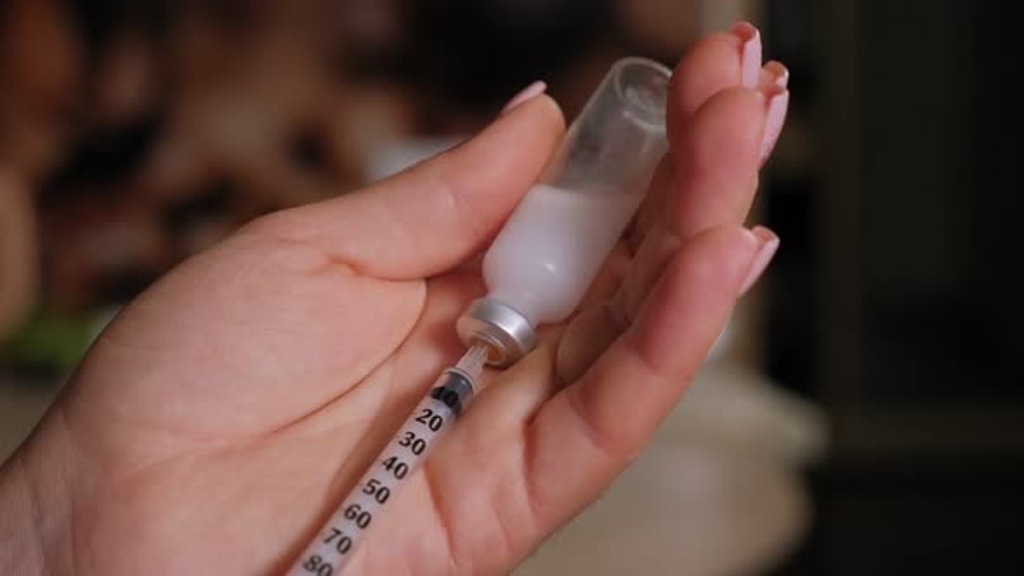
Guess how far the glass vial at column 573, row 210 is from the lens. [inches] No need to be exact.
11 inches.
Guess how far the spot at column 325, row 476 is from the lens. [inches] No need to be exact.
10 inches.
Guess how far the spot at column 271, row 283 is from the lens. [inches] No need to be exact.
11 inches.
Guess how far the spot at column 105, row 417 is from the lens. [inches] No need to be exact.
11 inches.
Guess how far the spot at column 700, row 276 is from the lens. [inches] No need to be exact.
9 inches.
